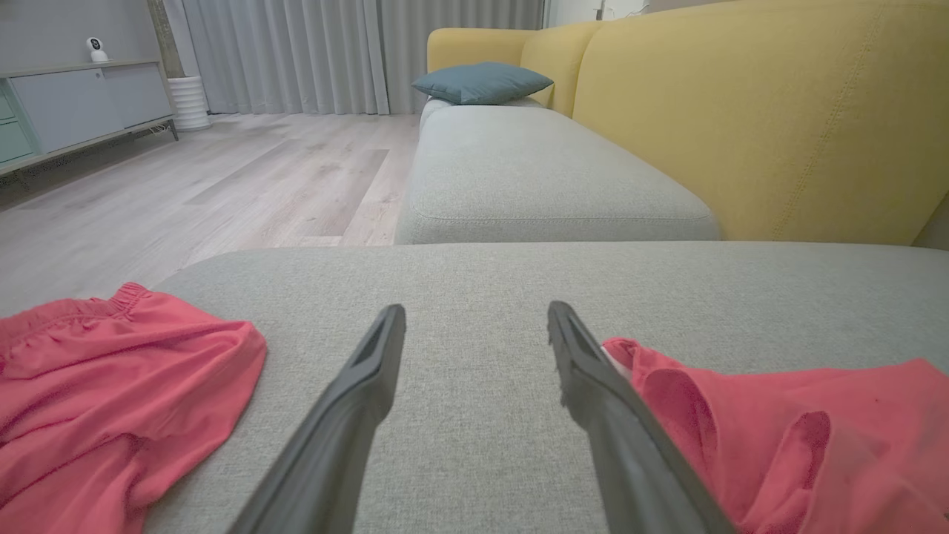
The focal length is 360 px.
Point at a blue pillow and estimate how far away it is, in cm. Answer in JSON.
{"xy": [483, 84], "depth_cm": 151.0}
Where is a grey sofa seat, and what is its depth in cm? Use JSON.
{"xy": [743, 306], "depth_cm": 29.8}
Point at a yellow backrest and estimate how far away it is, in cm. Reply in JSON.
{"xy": [775, 97], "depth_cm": 54.9}
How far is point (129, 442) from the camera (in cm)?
17.2
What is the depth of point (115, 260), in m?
1.078
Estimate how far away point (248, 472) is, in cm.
18.3
